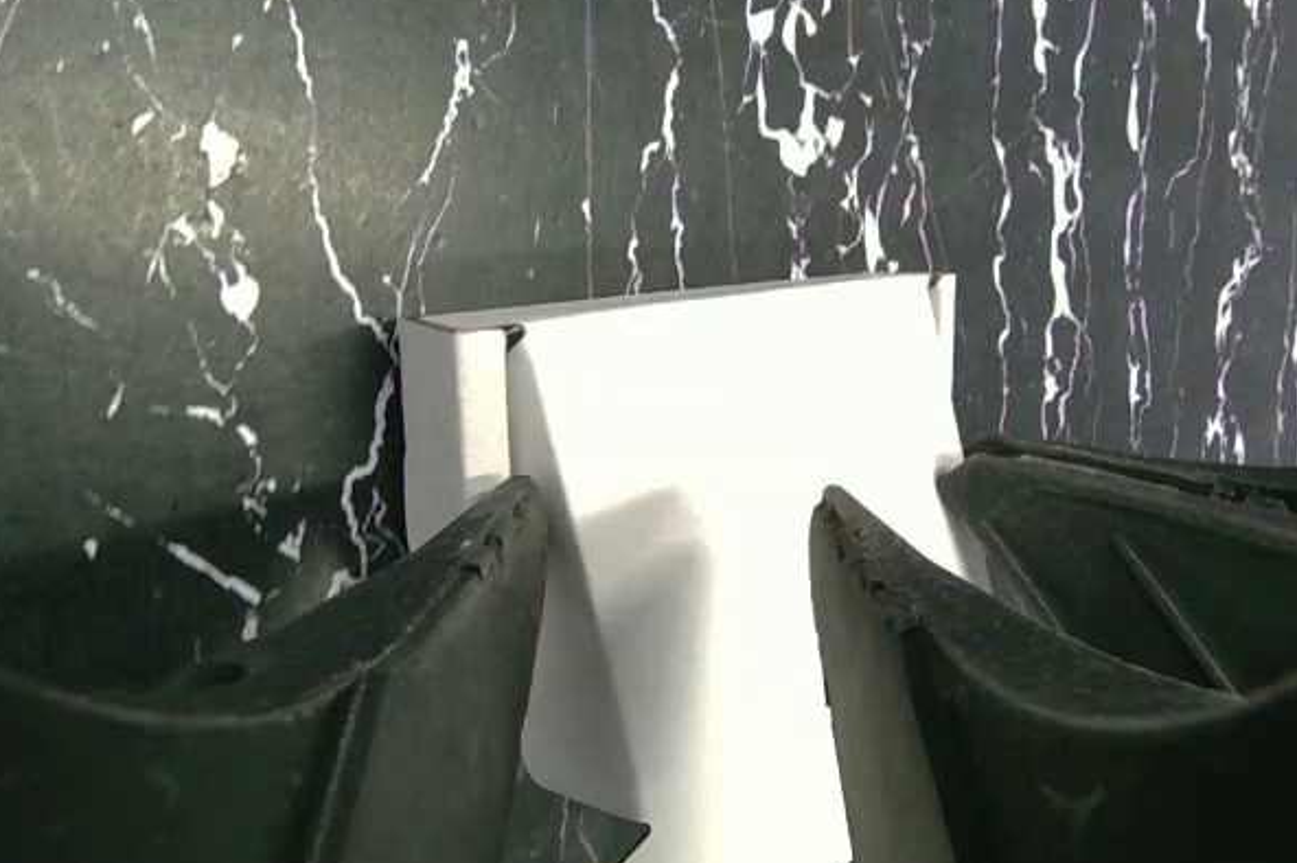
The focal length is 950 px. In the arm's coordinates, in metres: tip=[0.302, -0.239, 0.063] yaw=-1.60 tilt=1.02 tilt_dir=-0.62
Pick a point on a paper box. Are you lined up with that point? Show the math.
Paper box: at (682, 408)
Where the gripper would land if lowered vertically: (630, 481)
Gap right in the image ≈ 0.014 m
Gap up in the image ≈ 0.010 m
Image right, in the arm's axes = (cos(yaw), sin(yaw)) = (cos(-1.60), sin(-1.60)) = (-0.029, -1.000)
Image up, in the arm's axes = (-sin(yaw), cos(yaw)) = (1.000, -0.029)
Move = gap right * image right + gap up * image up = 0.014 * (-0.029, -1.000) + 0.010 * (1.000, -0.029) = (0.010, -0.014) m
New position = tip + move = (0.302, -0.239) + (0.010, -0.014) = (0.312, -0.253) m
Distance to move = sqrt(0.010^2 + (-0.014)^2) = 0.017 m
Lined up (within 0.02 m)? 0.017 < 0.02, so yes
